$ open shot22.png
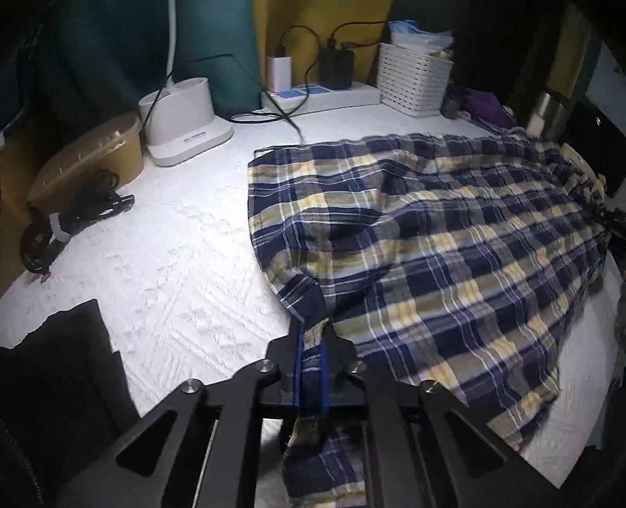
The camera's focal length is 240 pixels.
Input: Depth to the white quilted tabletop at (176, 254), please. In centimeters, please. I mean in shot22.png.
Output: 14.9 centimetres
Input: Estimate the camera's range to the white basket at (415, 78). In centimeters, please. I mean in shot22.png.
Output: 26.5 centimetres
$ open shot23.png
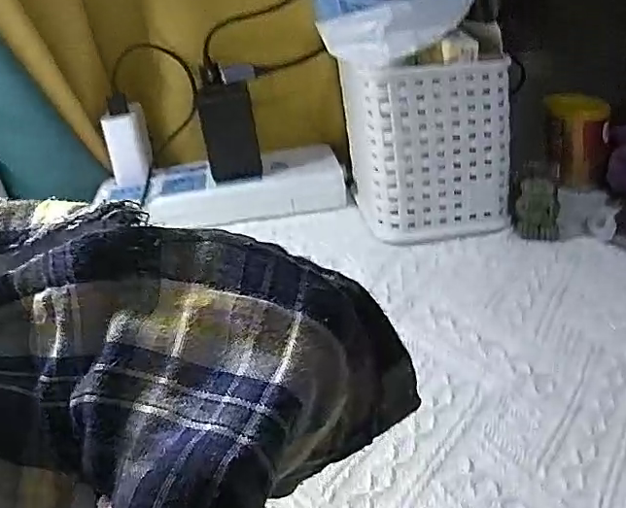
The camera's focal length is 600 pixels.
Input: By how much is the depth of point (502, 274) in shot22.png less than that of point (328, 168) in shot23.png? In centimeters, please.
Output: 31.4 centimetres
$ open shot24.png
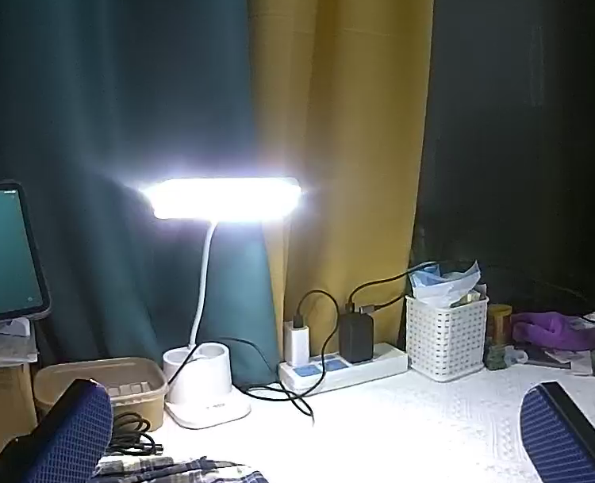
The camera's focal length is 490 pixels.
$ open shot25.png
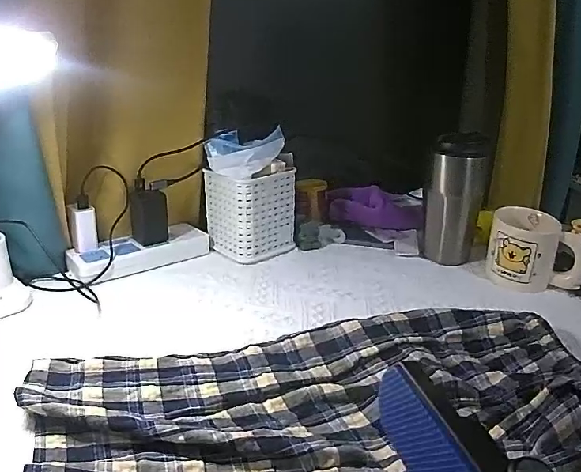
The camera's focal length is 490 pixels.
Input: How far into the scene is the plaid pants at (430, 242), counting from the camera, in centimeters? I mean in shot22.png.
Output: 15.0 centimetres
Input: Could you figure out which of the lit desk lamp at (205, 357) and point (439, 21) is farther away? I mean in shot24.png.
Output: point (439, 21)
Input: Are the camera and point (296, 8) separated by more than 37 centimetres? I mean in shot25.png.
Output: yes
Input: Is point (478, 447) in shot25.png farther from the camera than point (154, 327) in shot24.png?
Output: no
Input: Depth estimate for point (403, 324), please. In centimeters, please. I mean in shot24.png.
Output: 74.7 centimetres
